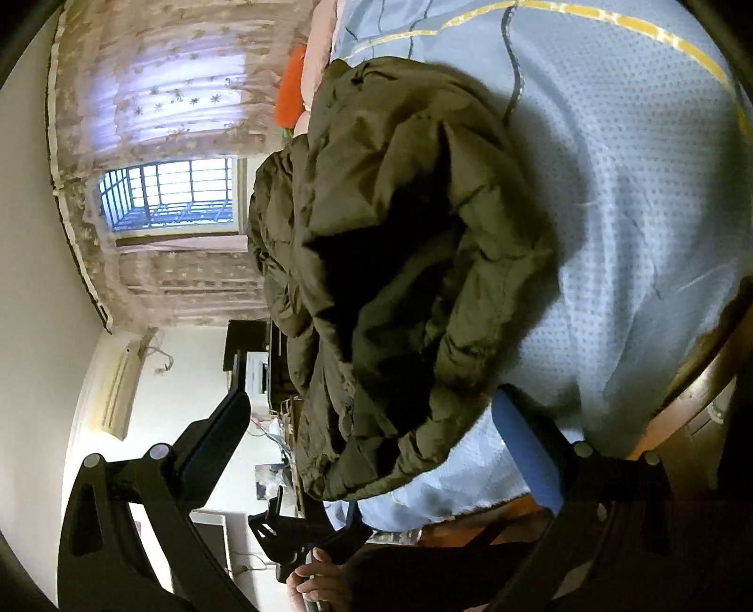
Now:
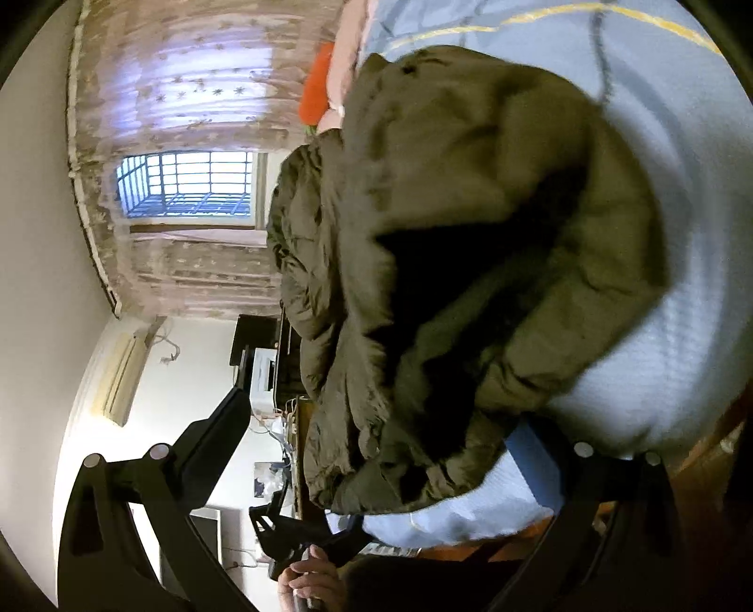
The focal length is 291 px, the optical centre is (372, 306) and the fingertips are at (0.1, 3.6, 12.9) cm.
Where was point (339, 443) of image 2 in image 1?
[324, 431]
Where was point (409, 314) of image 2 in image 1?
[348, 297]
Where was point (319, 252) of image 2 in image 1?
[294, 253]
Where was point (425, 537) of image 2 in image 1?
[407, 513]
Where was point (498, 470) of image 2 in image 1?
[460, 442]
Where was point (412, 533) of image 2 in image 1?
[395, 510]
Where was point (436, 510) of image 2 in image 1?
[412, 484]
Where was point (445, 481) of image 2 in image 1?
[414, 453]
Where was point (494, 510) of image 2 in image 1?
[456, 476]
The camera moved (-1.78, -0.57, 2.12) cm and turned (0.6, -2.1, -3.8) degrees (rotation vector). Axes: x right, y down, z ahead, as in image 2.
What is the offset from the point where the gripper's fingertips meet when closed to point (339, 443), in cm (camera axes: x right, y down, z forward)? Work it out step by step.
Match in image 1: (324, 431)
Lens distortion: too large to triangulate
Depth ≈ 32.8 cm
Right of the camera ≈ -4.1 cm
Down from the camera ≈ 16.8 cm
From the fingertips = (right, down, depth) − fingertips = (-4.1, 16.8, 32.8) − (0.1, 3.6, 12.9) = (-4.2, 13.2, 19.9) cm
Would the fingertips close on that exact spot? no
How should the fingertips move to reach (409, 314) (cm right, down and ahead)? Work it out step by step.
Match in image 1: (348, 297)
Lens distortion: small
With the camera's turn undone = (348, 297) rotated by (-0.6, 2.1, 3.8) degrees = (359, 299)
Parallax in x = 359 − 409 = -50 px
Pixels from centre = 359 − 372 = -13 px
Depth = (focal length × move right − pixels from centre × move ahead) / parallax = (291 × (-1.78) − (-13) × 2.12) / (-50) = (-517.98 − (-27.56)) / (-50) = -490.42 / (-50) = 9.8 cm
Right of the camera = (x − centre x) × depth / focal length = (409 − 372) × 9.8 / 291 = 1.2 cm
Down from the camera = (y − centre y) × depth / focal length = (314 − 306) × 9.8 / 291 = 0.3 cm
From the fingertips = (right, down, depth) − fingertips = (1.2, 0.3, 9.8) − (0.1, 3.6, 12.9) = (1.1, -3.3, -3.1) cm
Would the fingertips close on that exact spot? no
